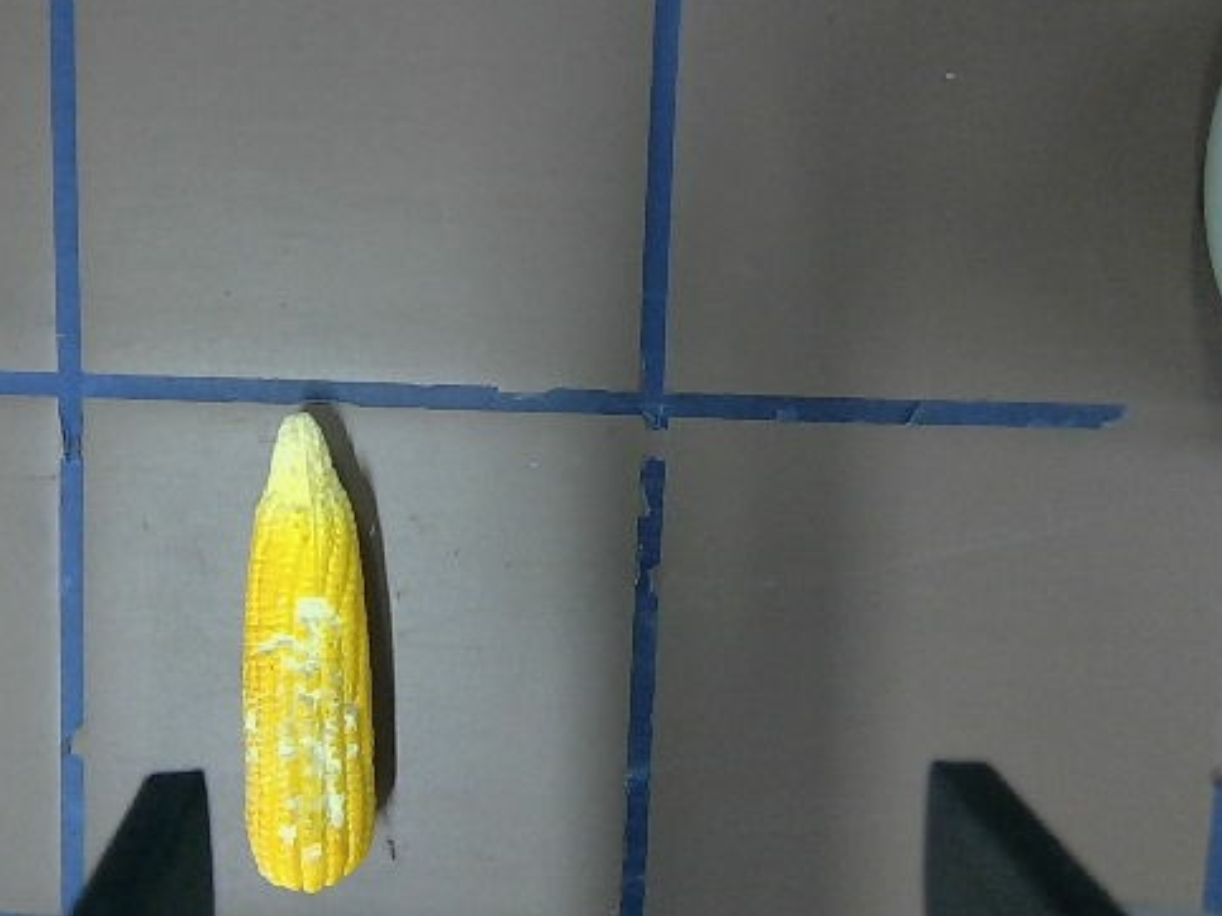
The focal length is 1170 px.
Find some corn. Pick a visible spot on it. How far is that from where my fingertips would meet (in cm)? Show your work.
Where the fingertips would meet: pixel (558, 793), depth ≈ 16.0 cm
Corn: pixel (304, 659), depth ≈ 45.5 cm
Ahead = object depth − fingertip depth = 45.5 − 16.0 = 29.5 cm
Right of the fingertips ≈ -7.7 cm
Down from the fingertips ≈ 5.5 cm
Distance = √(ahead² + right² + down²) = √(29.5² + (-7.7)² + 5.5²) = 31.0 cm
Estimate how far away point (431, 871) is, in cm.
50.1
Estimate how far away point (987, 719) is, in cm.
48.0
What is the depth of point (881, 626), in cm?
47.8
